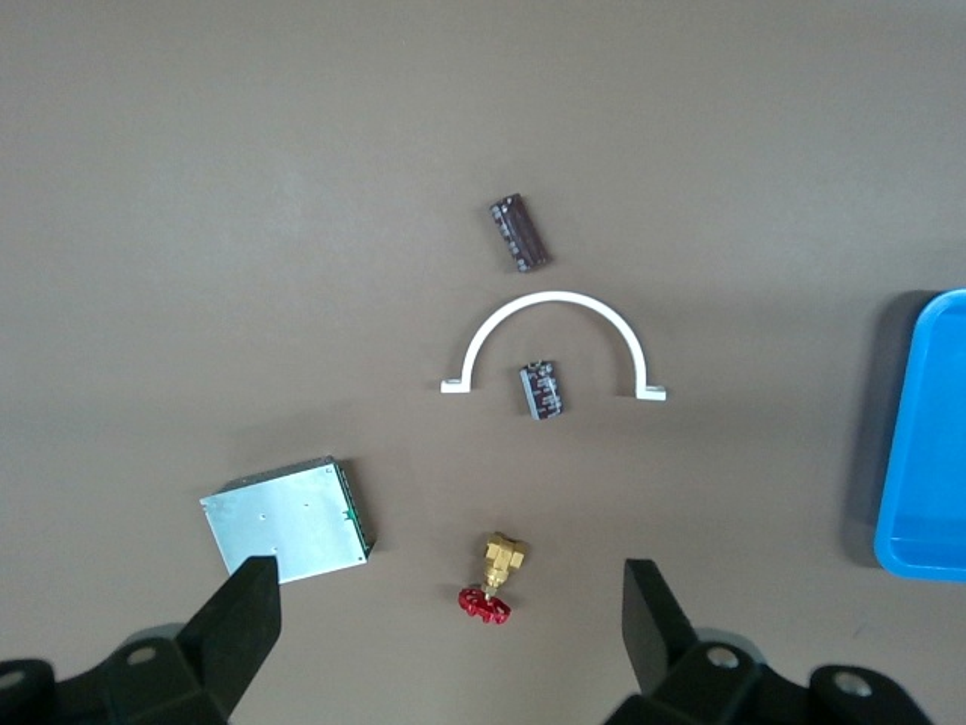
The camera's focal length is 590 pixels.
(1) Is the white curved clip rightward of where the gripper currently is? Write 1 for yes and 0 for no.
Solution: 1
